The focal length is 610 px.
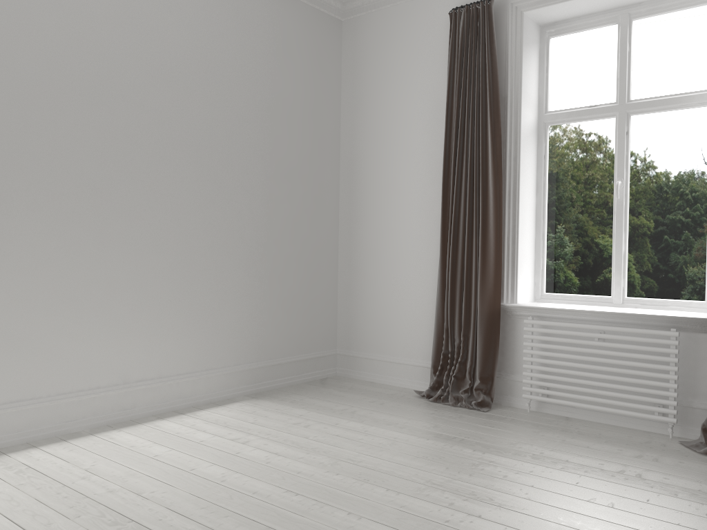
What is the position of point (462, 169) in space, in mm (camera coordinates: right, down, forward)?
(741, -652, 4174)

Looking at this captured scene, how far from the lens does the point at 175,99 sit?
149 inches

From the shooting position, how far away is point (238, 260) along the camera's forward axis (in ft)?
13.8

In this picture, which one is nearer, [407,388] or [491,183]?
[491,183]

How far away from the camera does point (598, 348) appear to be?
3714mm

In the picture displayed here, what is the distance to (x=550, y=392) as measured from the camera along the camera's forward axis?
3786mm

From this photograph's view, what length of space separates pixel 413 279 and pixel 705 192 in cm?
196

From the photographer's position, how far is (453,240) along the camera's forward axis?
4169 mm

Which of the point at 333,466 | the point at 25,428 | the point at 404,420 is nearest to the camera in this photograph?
the point at 333,466

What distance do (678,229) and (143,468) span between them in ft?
10.9

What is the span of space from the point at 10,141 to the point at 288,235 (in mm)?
1989

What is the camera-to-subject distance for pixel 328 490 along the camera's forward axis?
2552mm

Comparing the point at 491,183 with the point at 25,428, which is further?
the point at 491,183

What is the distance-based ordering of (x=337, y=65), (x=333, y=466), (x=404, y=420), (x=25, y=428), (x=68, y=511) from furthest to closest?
(x=337, y=65)
(x=404, y=420)
(x=25, y=428)
(x=333, y=466)
(x=68, y=511)

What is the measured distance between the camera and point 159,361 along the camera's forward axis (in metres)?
3.73

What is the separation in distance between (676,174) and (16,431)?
3995mm

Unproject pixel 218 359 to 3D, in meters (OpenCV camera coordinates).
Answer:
(-0.90, 0.63, 4.08)

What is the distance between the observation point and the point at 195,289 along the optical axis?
3.92m

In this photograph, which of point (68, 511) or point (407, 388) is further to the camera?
point (407, 388)

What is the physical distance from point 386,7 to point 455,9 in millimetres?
688

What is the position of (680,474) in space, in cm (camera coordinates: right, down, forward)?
(150, 96, 281)

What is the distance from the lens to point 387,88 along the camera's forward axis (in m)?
4.70

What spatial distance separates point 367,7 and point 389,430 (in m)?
3.24
